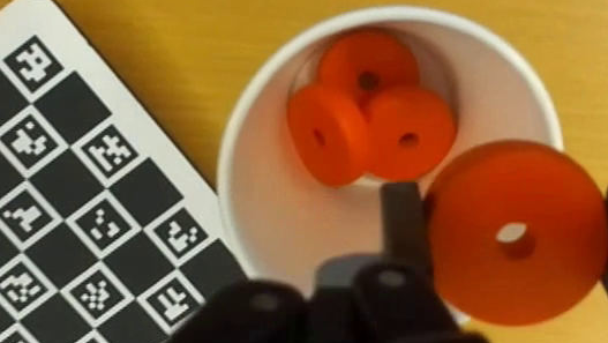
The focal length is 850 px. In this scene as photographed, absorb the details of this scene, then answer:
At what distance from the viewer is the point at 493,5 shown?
1.013 ft

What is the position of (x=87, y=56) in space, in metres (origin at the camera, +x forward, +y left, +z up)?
(0.299, 0.075, 0.040)

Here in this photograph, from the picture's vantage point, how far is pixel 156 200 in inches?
12.45

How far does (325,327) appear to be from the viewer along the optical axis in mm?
123

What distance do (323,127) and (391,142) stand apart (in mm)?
25

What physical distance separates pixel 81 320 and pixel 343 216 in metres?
0.114

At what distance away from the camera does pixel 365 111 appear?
0.289 m

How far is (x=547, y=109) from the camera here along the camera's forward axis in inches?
8.16

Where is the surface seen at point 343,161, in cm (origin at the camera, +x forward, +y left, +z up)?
(28.8, -1.4, 0.4)

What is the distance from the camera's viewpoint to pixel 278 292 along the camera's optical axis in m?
0.121

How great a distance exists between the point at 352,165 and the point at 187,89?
74 mm

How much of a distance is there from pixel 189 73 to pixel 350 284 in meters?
0.200

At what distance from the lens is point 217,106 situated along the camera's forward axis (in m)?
0.322

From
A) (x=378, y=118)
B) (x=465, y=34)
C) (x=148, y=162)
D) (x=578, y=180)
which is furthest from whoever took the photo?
(x=148, y=162)

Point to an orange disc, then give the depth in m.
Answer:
(510, 285), 0.161 m

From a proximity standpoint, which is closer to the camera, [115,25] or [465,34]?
[465,34]

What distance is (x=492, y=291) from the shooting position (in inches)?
6.37

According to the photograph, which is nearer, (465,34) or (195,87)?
(465,34)
